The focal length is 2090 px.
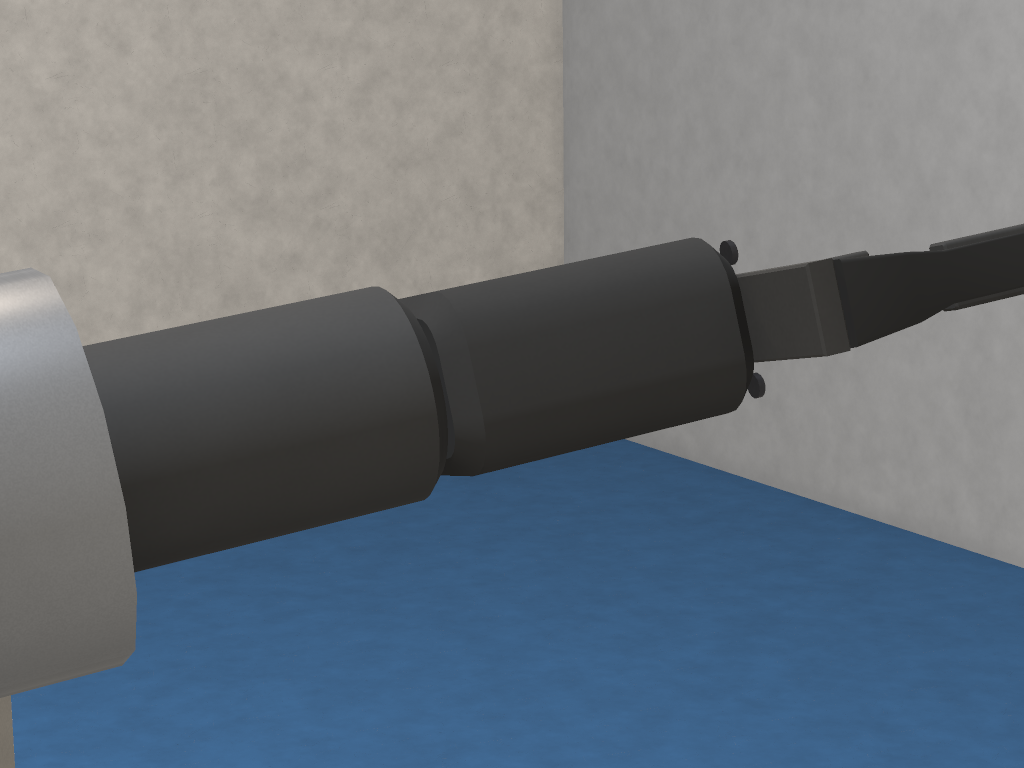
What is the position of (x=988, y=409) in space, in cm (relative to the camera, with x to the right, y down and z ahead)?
(84.5, 4.5, 370.7)

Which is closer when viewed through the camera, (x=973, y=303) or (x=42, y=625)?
(x=42, y=625)

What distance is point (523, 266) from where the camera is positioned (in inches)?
190.54

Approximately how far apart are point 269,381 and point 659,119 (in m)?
4.181

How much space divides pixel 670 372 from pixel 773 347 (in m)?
0.021

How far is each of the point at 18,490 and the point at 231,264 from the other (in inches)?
164.33

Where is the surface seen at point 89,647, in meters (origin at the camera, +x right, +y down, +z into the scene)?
(-0.072, 0.045, 0.355)

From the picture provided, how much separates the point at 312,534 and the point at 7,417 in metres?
3.636

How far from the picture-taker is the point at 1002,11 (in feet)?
11.728

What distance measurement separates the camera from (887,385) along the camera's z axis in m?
3.938

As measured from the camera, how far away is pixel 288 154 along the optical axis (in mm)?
4496

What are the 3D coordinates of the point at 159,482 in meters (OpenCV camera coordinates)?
(-0.061, 0.017, 0.360)

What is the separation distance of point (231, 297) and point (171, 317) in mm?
141

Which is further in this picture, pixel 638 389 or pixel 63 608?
pixel 638 389

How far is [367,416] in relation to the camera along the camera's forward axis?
37.4cm

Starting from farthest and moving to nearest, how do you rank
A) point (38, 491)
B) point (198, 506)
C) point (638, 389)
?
point (638, 389)
point (198, 506)
point (38, 491)

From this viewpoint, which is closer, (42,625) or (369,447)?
(42,625)

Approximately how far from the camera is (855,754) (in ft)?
9.175

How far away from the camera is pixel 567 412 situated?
0.386m

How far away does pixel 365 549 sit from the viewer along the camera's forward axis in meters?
3.841

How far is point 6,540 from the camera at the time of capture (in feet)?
1.100

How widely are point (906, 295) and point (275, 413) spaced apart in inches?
4.67

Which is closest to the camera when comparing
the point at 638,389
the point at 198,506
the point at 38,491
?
the point at 38,491
